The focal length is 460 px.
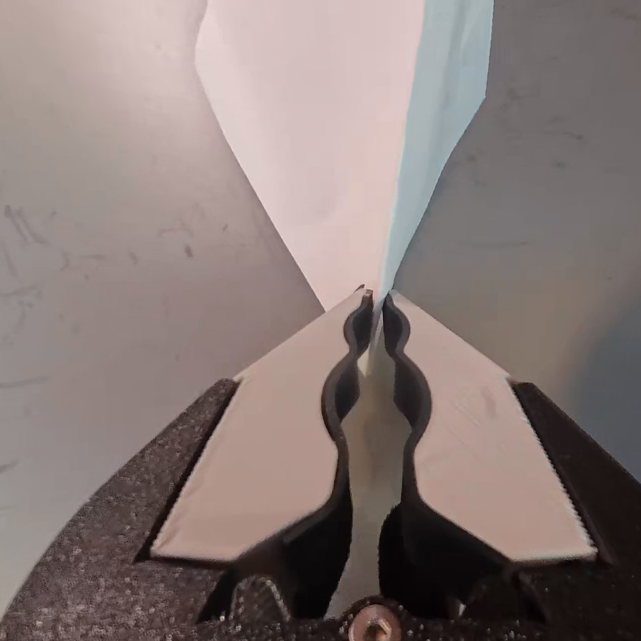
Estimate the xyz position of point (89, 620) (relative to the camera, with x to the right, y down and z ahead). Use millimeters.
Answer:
(-28, 38, 60)

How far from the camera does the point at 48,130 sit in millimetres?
217

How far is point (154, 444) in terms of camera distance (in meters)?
0.086

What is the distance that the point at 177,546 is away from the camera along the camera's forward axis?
2.64 inches

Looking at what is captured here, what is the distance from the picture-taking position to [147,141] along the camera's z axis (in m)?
0.206

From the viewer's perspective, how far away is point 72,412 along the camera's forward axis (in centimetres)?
17.5

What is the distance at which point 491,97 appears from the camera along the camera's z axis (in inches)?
7.13

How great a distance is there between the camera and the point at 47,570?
0.069m

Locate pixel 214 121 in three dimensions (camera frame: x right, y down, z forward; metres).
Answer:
(-0.040, -0.082, 0.203)

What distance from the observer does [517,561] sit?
0.191 ft

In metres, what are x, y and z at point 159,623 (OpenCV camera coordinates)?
(-0.019, 0.038, 0.058)

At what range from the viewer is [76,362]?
0.593ft
